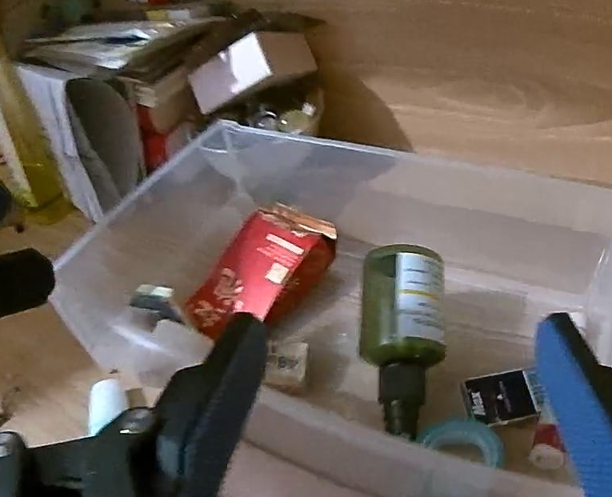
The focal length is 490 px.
The depth of the point at 228,287 is 0.293 metres.
The distance separating the point at 32,347 and the point at 228,287 is roughly 0.153 metres.
In terms of distance to the camera, between the point at 202,213 and the point at 322,76 the larger belongs to the point at 322,76.
